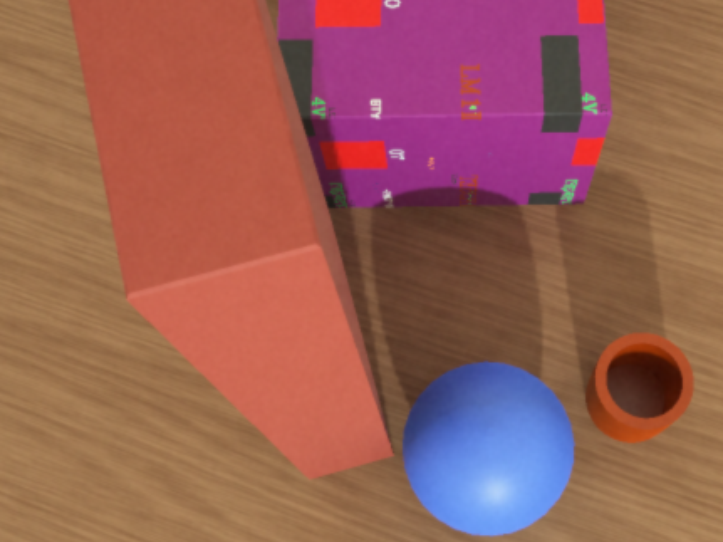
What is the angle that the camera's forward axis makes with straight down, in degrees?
19

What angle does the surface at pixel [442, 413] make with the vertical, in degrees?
53

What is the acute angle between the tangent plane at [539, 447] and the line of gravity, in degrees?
56

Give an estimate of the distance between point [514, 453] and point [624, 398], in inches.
3.4

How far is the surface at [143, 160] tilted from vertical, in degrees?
90

